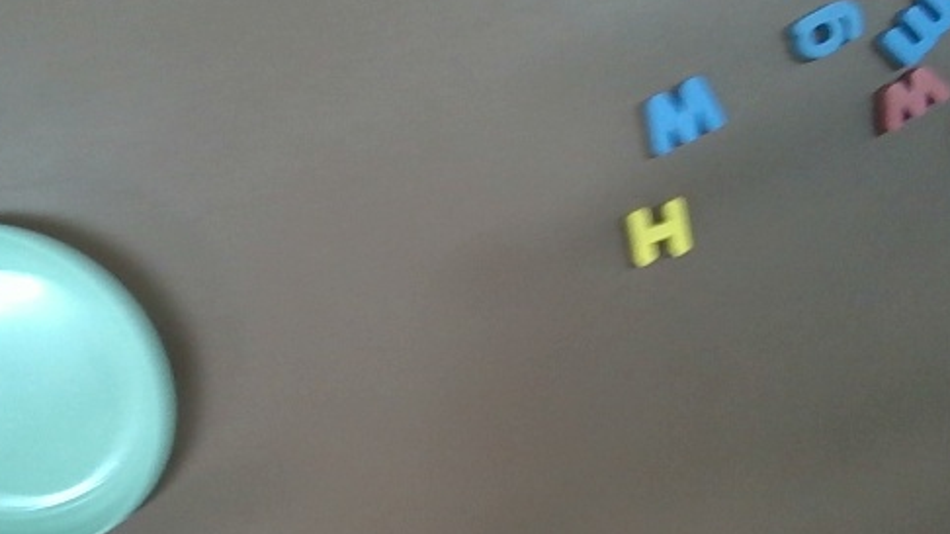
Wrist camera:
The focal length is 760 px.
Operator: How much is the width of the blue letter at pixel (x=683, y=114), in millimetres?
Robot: 40 millimetres
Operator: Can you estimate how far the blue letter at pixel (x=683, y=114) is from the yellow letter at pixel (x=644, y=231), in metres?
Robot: 0.07 metres
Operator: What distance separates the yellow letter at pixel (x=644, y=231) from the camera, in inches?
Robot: 17 inches
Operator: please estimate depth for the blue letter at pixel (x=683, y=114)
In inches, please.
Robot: 16 inches
